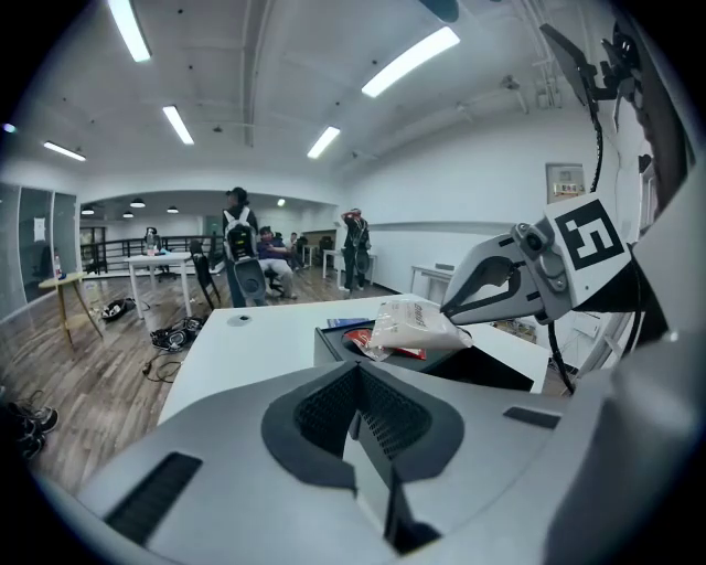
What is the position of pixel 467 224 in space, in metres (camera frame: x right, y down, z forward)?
(1.568, -0.787, 2.010)

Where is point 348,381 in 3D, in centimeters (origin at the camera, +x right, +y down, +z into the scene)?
(-0.4, 6.0, 9.1)

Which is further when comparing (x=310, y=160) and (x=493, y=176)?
(x=310, y=160)

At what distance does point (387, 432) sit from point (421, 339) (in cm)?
10.0

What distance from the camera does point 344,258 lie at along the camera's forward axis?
322.1 centimetres

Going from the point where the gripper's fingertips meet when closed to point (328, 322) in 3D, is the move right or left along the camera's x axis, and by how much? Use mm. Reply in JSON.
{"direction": "left", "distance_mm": 79}

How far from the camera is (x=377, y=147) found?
117.00 inches

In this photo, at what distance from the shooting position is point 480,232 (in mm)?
1866

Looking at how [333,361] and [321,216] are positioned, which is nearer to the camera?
[333,361]

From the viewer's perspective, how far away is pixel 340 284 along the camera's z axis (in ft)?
11.614

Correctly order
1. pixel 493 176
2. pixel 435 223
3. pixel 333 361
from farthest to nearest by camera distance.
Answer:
pixel 435 223, pixel 493 176, pixel 333 361

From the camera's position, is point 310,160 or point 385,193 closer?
point 385,193

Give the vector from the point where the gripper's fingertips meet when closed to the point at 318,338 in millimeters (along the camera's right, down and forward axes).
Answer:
(-62, 32, 127)

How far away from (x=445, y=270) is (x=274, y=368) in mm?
2212

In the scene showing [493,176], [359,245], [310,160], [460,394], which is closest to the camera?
[460,394]

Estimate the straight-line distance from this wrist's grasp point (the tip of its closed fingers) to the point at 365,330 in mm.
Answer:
166

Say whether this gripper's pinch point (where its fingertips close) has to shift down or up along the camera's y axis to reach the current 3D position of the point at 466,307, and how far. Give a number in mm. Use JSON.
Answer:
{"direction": "up", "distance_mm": 26}

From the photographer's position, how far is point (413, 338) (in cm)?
15.6

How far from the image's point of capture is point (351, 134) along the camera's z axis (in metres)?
2.697

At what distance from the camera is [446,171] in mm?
2103

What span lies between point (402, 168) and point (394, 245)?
153.5 cm

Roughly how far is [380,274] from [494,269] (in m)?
3.515

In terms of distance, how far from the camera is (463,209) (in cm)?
199.4

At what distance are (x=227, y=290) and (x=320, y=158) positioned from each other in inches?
148.54

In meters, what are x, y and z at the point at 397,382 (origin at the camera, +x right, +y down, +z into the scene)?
(0.022, 0.052, 0.076)

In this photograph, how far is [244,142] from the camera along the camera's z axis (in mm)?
2844

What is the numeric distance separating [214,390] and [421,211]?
3076 millimetres
